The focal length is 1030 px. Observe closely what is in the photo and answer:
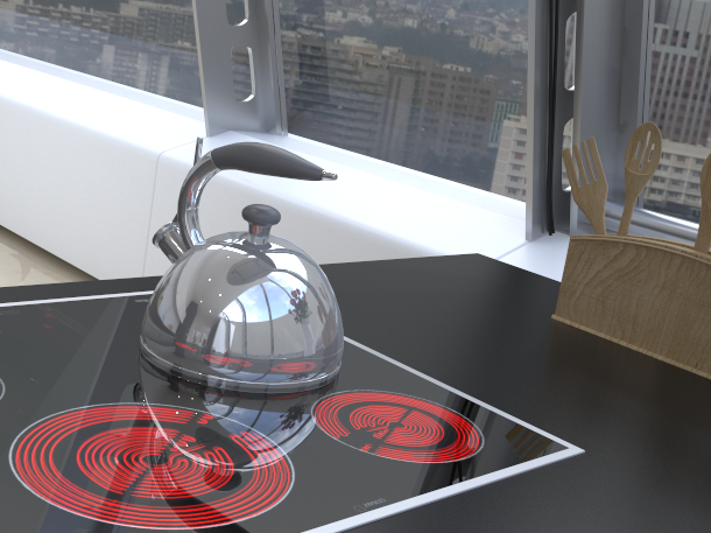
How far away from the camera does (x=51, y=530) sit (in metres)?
0.72

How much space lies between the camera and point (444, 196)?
323cm

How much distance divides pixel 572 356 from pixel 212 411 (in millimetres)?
549

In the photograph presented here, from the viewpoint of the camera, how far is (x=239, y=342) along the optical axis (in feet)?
3.37

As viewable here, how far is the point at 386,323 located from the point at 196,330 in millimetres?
361

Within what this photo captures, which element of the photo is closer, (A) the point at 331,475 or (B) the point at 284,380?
(A) the point at 331,475

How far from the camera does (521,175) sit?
3.24m

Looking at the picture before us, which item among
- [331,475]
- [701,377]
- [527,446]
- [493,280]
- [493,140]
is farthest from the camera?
[493,140]

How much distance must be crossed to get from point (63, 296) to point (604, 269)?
72 centimetres

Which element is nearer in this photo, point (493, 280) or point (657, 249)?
point (657, 249)

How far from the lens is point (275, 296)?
1044 mm

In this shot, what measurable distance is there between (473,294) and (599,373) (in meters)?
0.32

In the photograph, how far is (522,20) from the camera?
3040mm

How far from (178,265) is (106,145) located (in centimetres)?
310

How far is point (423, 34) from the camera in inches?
132

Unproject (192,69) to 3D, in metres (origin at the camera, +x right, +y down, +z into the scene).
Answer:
(-0.70, -0.85, 4.41)

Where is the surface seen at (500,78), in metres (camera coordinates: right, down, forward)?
(0.45, -0.58, 3.18)

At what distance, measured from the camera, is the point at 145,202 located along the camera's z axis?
153 inches

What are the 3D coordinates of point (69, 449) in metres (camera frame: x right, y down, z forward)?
(-0.23, 0.15, 0.84)

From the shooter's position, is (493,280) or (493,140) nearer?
(493,280)

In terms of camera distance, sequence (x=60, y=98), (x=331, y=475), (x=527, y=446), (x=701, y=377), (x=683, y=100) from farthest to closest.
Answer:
(x=60, y=98) > (x=683, y=100) > (x=701, y=377) > (x=527, y=446) > (x=331, y=475)

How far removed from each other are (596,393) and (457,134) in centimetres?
227

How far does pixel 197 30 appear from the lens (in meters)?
3.75
